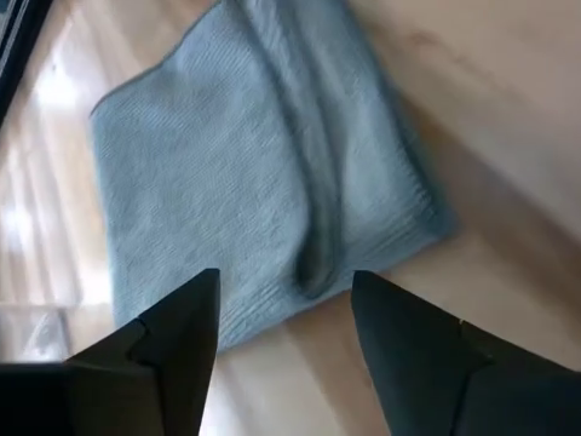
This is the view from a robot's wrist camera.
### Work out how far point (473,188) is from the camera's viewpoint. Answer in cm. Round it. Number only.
11

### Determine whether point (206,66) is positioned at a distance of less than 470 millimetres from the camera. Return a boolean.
True

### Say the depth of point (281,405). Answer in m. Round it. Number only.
0.14

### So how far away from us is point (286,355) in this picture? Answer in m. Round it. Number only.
0.15

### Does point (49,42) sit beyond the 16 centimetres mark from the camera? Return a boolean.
True

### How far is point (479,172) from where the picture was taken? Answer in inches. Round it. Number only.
4

